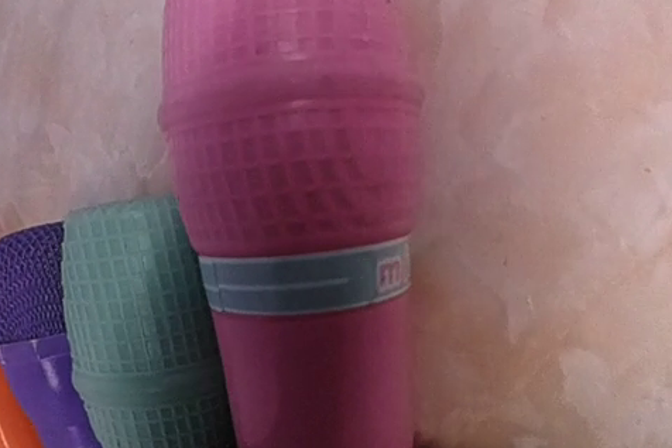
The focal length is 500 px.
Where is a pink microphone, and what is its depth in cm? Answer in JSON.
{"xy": [291, 106], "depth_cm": 6.7}
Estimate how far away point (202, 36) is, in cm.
7.0
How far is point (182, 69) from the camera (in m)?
0.073
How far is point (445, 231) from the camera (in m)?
0.096
